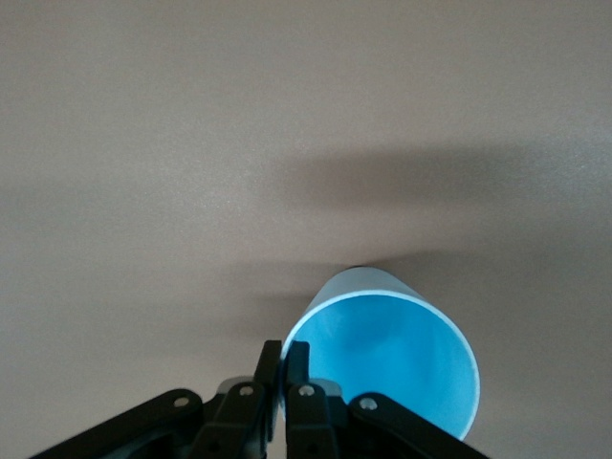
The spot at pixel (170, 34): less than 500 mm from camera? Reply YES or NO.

YES

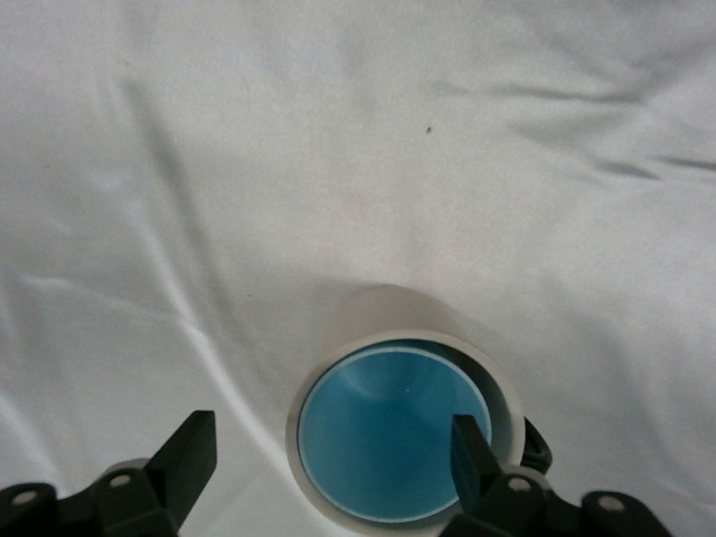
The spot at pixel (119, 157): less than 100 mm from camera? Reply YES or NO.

NO

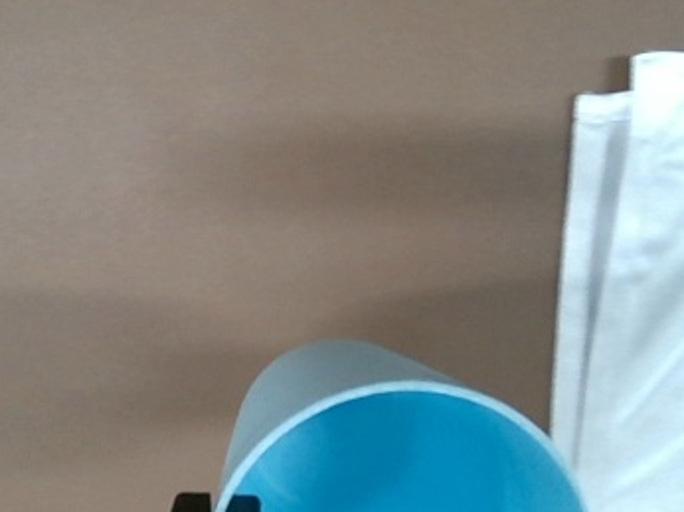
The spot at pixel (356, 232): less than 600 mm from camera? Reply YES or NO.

YES

